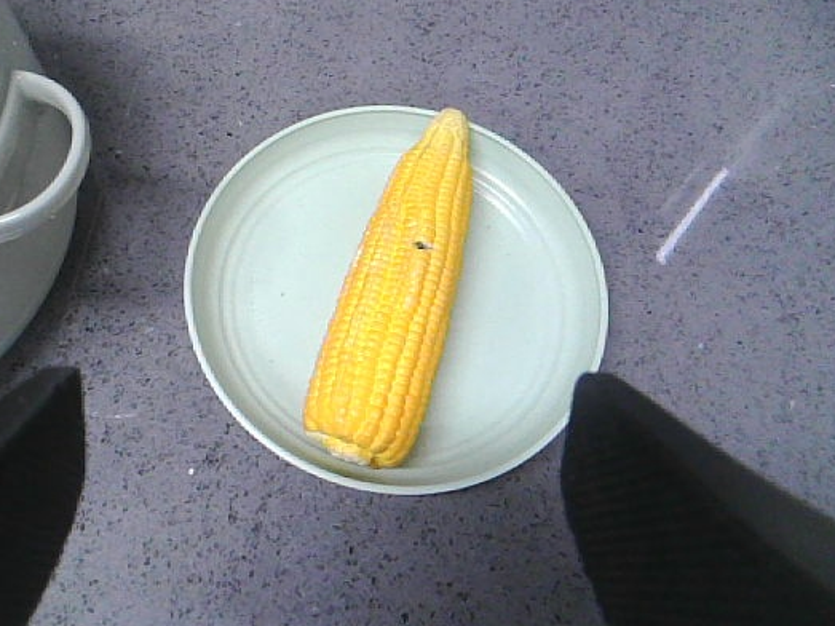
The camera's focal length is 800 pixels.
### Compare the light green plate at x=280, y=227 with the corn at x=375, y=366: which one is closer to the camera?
The corn

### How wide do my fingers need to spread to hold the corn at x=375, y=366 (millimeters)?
46 millimeters

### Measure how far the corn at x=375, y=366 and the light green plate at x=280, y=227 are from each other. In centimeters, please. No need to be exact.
10 centimeters

